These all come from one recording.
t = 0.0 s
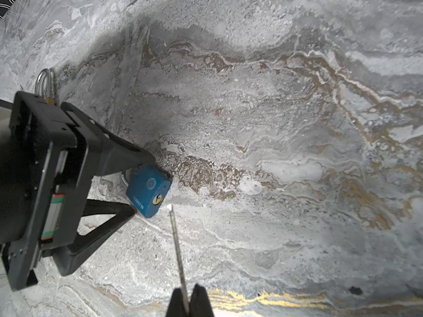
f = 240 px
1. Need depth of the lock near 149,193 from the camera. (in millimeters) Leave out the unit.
206
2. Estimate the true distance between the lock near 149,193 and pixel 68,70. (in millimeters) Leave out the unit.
275
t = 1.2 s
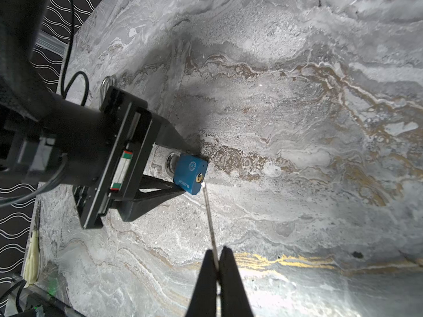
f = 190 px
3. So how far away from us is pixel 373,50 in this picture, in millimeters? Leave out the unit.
139
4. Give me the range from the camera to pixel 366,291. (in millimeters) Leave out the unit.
124
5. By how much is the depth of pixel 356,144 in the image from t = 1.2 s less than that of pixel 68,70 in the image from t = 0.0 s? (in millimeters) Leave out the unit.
221
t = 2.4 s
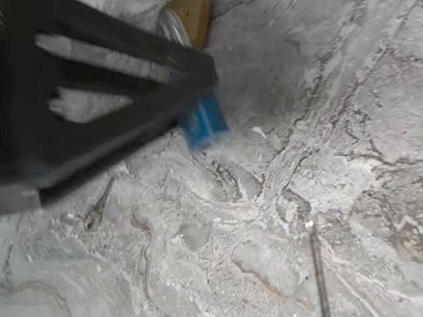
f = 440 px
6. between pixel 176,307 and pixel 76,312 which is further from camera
pixel 76,312
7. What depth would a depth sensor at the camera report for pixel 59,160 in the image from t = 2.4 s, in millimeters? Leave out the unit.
163
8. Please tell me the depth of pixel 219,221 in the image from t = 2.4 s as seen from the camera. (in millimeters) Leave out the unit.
296
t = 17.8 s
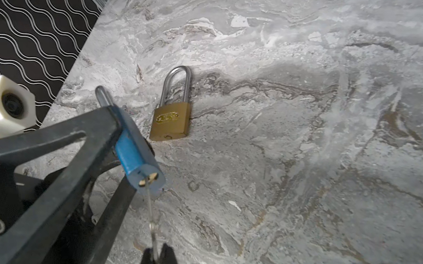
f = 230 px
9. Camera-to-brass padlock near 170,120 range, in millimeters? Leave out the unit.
299
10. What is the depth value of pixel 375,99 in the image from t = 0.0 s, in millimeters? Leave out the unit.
152
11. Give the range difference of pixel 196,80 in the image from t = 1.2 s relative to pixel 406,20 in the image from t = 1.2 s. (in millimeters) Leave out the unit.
125
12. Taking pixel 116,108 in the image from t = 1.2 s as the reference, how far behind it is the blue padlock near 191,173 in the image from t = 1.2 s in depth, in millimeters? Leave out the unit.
53
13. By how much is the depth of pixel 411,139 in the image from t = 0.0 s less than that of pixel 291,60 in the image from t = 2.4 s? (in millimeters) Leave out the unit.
150
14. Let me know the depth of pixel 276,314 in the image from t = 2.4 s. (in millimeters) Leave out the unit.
242
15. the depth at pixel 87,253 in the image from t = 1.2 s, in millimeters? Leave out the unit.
356
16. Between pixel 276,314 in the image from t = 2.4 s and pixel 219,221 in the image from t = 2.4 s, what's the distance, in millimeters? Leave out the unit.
74
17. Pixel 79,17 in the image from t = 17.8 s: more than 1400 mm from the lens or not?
no
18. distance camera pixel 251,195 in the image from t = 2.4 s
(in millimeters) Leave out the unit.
281
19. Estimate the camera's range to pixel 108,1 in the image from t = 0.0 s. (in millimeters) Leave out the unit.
334
